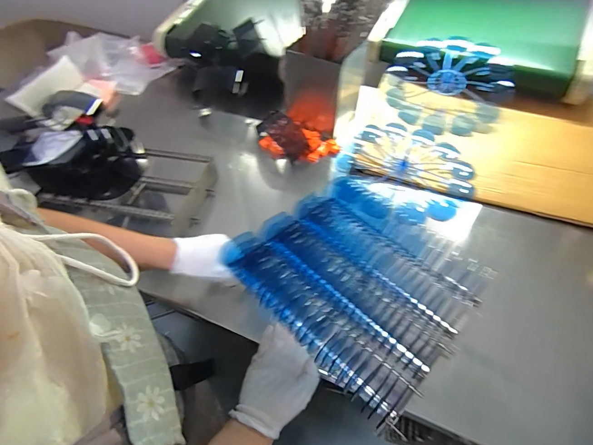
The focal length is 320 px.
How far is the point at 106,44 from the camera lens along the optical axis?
1.046m

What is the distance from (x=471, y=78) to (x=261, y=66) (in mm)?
579

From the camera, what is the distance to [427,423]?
45.1 cm

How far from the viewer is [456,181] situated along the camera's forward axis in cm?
74.5

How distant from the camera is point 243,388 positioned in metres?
0.438

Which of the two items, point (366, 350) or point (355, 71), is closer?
point (366, 350)

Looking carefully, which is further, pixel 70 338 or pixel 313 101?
pixel 313 101

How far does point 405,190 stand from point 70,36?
113.0 centimetres

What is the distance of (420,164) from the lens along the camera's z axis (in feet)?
2.503

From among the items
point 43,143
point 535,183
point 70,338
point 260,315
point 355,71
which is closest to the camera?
point 70,338

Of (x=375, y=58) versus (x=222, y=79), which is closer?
(x=222, y=79)

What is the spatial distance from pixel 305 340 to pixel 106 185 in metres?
0.518

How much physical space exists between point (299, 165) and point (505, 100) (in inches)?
24.75

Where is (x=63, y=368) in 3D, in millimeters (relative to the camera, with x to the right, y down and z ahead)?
(-158, 99, 220)

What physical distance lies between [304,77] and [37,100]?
0.757 m

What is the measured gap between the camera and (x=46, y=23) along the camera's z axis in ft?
5.514

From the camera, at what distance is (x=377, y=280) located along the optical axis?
504mm

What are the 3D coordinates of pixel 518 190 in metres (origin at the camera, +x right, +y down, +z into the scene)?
(0.492, -0.072, 0.719)

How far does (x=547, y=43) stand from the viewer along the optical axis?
0.883 metres

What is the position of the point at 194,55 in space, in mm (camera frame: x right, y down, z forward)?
(-310, -506, 979)

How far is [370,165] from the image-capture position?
76.9cm

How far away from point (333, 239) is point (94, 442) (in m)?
0.402

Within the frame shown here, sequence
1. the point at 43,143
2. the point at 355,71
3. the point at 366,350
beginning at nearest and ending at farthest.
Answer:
the point at 366,350, the point at 43,143, the point at 355,71
